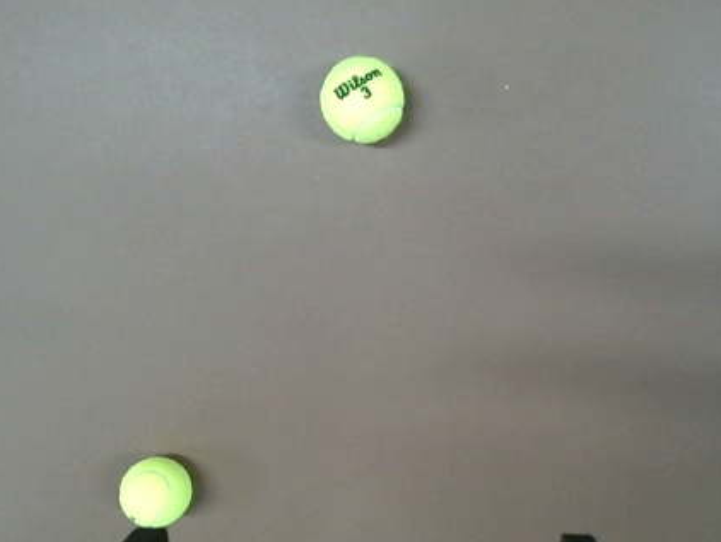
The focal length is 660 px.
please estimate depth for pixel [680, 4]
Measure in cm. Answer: 55.4 cm.
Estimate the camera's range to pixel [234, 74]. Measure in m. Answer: 0.608 m.
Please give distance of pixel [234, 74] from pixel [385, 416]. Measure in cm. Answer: 34.6 cm.
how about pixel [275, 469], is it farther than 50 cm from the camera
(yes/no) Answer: Yes.
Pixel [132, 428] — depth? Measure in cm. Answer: 68.0 cm.
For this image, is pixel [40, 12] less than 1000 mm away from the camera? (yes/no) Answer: Yes.
